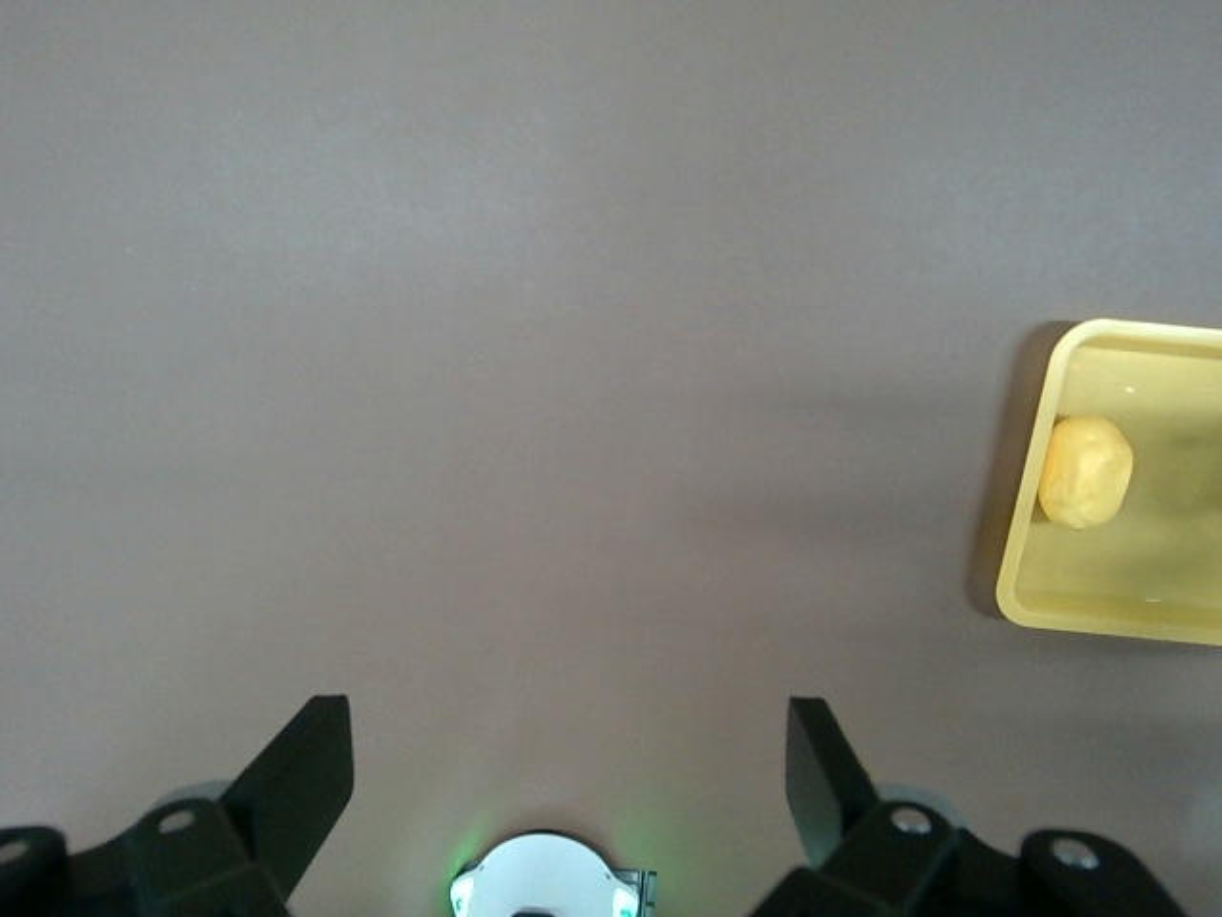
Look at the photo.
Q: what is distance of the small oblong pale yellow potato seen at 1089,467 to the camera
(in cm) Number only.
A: 58.3
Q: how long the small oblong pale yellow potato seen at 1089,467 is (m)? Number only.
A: 0.093
